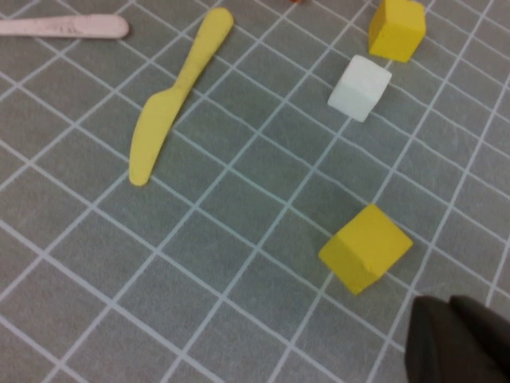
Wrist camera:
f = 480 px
To keep the yellow cube at <360, 253> in view, which half of the photo should you cover, the right or left?
Answer: Left.
Would the yellow cube at <360, 253> get closer to the centre if the camera's view shifted right?
Answer: Yes.
